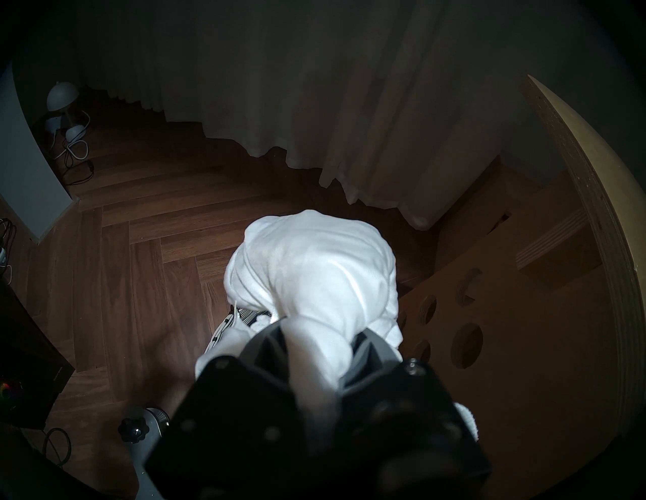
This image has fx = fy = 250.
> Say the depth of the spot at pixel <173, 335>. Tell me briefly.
Approximately 676mm.
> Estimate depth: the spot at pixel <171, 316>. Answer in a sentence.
It's 699mm away.
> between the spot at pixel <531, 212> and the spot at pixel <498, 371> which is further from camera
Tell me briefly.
Looks like the spot at pixel <531, 212>.
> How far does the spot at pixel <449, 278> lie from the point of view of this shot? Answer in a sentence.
It's about 382mm away.
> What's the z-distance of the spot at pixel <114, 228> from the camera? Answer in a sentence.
It's about 786mm away.
